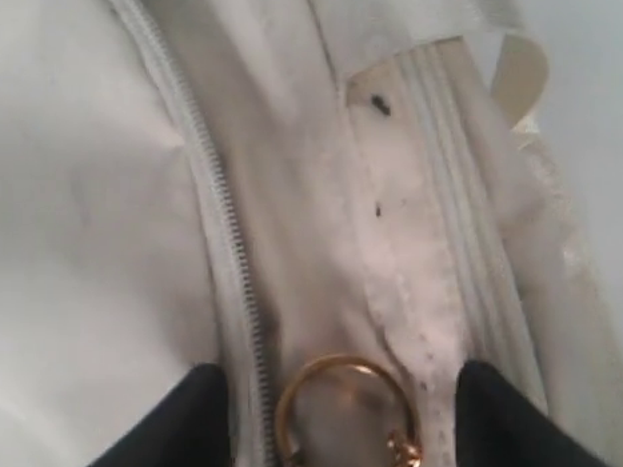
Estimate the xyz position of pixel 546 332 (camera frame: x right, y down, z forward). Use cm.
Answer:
(4.3, 1.8, 11.9)

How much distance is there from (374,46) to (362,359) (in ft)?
0.204

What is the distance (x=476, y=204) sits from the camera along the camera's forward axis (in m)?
0.125

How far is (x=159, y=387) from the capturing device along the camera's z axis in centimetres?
12.4

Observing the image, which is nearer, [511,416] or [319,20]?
[511,416]

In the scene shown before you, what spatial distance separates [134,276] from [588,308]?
0.542 ft

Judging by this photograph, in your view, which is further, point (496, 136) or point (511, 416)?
point (496, 136)

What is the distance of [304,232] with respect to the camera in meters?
0.133

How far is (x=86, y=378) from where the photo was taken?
0.412ft

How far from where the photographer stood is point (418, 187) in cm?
12.6

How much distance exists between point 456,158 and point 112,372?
0.252ft

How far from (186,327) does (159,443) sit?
0.038 meters

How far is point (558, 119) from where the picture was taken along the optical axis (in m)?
0.255

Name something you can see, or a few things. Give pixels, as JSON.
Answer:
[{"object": "gold ring", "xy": [346, 424]}]

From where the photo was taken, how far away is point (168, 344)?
0.124 metres

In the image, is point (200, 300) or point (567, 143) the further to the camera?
point (567, 143)

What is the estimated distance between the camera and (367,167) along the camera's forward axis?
13.2 cm

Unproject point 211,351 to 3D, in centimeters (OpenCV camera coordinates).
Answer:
(-1.9, 2.2, 12.4)
